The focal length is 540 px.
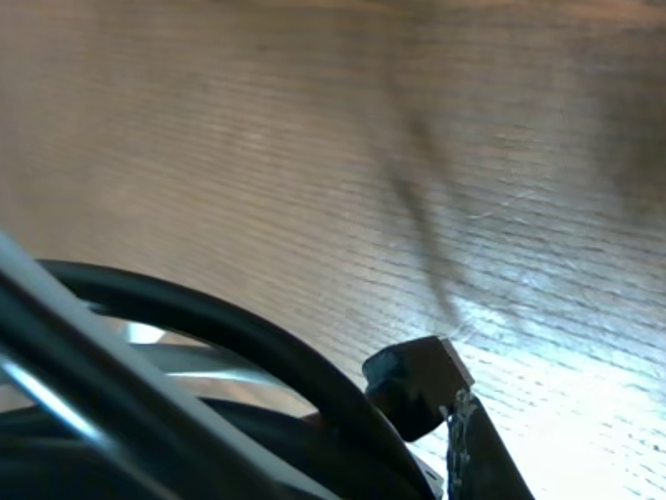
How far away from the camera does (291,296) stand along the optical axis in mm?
238

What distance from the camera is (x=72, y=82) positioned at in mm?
318

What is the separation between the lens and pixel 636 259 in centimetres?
15.0

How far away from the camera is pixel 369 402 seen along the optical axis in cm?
8.7

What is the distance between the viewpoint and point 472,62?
0.173 metres

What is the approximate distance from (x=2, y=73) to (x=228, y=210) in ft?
0.706

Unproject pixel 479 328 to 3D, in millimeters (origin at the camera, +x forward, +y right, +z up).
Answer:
(185, 52, -28)

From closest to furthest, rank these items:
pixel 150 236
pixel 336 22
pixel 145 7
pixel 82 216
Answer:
pixel 336 22 → pixel 145 7 → pixel 150 236 → pixel 82 216

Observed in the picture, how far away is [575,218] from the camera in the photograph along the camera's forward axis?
15.9 centimetres

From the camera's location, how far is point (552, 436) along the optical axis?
173 millimetres

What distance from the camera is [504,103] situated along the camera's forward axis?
16.8 centimetres

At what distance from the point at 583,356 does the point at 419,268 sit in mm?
64

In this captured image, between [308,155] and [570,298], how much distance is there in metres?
0.115

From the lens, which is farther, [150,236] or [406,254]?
[150,236]

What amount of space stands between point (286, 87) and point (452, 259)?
3.88 inches

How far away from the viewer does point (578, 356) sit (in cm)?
16.5

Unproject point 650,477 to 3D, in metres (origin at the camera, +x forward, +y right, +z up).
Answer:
(0.156, 0.099, -0.071)

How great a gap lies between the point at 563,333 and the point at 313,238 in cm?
10.6

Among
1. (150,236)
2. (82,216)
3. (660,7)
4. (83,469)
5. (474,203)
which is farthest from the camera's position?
(82,216)

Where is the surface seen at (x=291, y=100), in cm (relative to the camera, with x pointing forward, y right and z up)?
(22.2, -1.6, 6.0)

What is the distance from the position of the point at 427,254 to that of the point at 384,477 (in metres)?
0.129

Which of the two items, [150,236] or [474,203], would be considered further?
[150,236]

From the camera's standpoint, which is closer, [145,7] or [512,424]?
[512,424]
